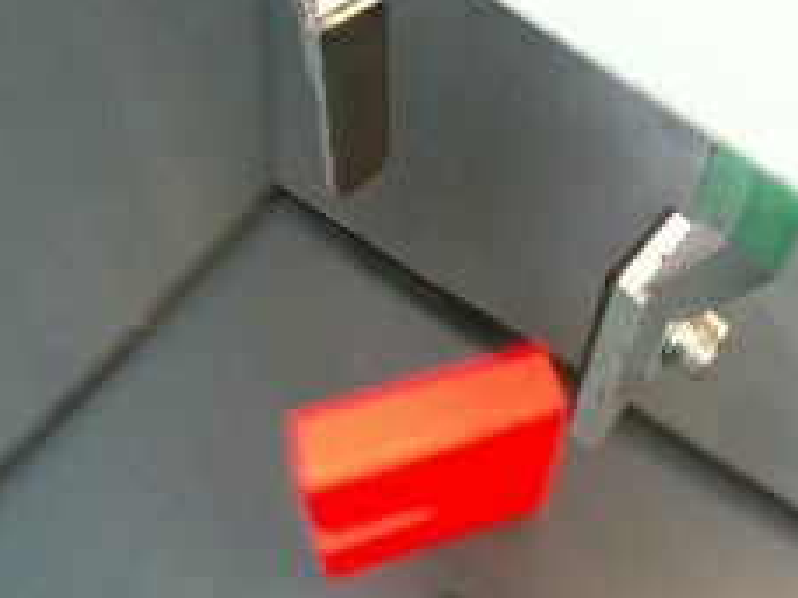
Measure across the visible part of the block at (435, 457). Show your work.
Real size ≈ 6.7 cm
Edge pixels: (411, 380), (460, 537)
Apparent size = √((460 − 411)² + (537 − 380)²) = 164 px
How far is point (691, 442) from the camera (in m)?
0.26
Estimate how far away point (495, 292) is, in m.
0.29
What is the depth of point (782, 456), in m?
0.24
